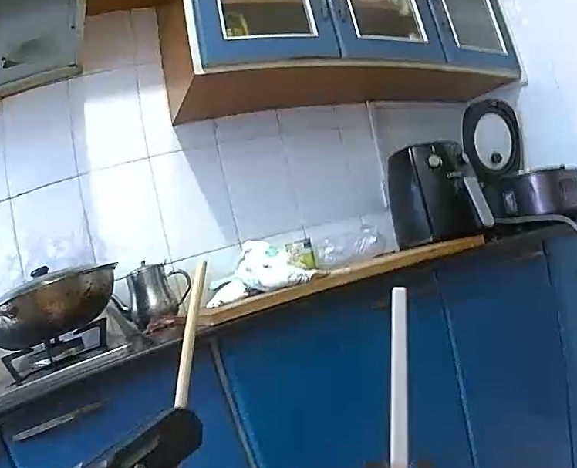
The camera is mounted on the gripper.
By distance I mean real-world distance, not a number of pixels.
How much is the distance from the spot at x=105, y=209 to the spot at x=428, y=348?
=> approximately 878 mm
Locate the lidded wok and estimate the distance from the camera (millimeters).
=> x=46, y=301, 775 mm
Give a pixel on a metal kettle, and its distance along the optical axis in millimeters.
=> x=154, y=291, 1105 mm
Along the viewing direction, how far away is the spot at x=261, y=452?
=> approximately 725 mm
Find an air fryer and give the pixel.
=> x=432, y=194
